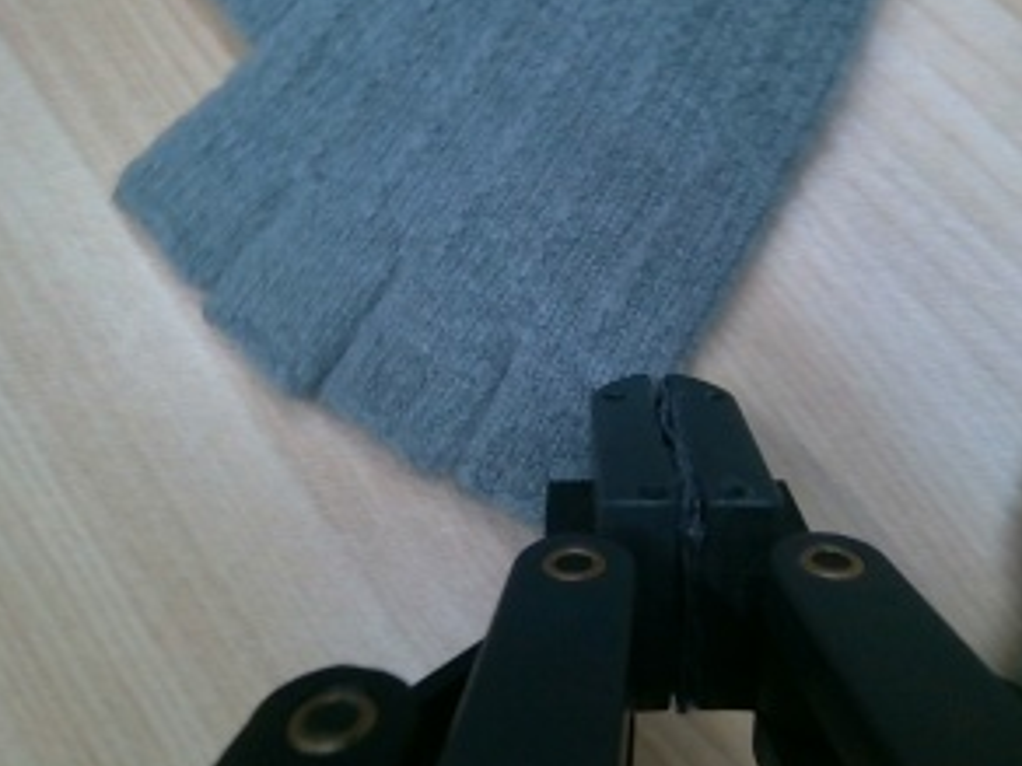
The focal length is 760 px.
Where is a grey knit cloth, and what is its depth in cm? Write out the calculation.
Pixel: (456, 197)
Endpoints: (241, 26), (739, 258)
Span in pixels = √((739 − 241)² + (258 − 26)²) = 549 px
True span ≈ 9.3 cm
Depth = focal length × true span / span in pixels = 760 × 9.3 / 549 = 12.9 cm
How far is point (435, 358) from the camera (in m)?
0.12
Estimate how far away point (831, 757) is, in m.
0.06
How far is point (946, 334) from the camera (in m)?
0.11
